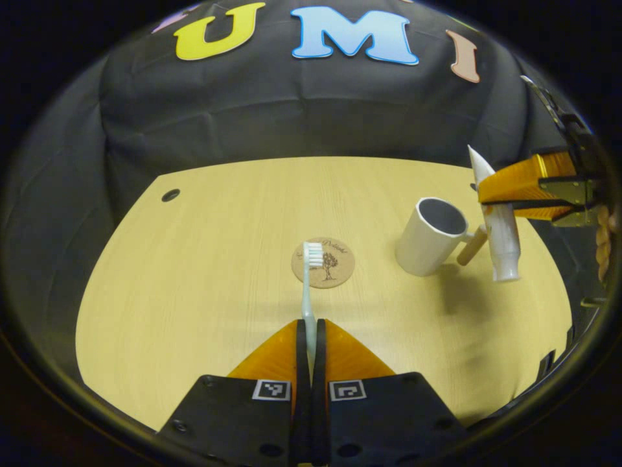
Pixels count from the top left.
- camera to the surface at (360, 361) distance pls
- 0.079 metres
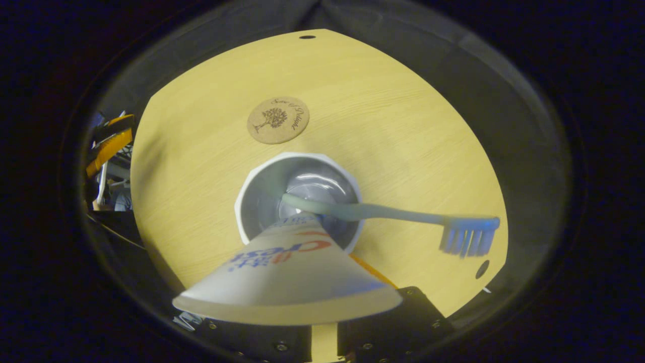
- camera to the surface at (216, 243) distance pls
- 0.178 metres
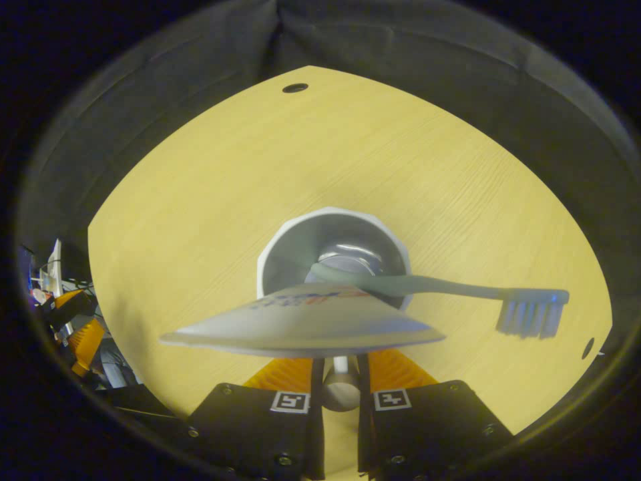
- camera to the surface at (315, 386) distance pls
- 0.072 metres
